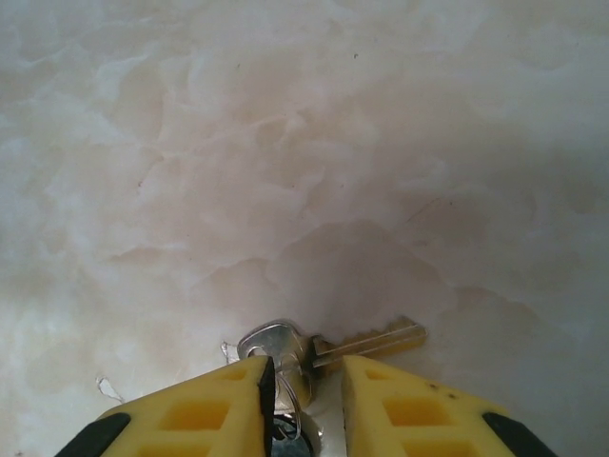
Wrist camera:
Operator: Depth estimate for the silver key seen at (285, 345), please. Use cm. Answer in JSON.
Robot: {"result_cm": 10.7}
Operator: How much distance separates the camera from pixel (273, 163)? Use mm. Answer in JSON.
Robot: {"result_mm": 109}
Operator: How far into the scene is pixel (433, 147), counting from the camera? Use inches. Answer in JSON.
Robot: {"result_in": 3.8}
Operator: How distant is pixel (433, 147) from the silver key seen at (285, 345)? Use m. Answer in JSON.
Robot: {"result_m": 0.067}
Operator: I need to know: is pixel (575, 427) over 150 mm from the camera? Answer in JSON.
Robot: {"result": false}
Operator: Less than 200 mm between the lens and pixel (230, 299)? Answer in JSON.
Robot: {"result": true}
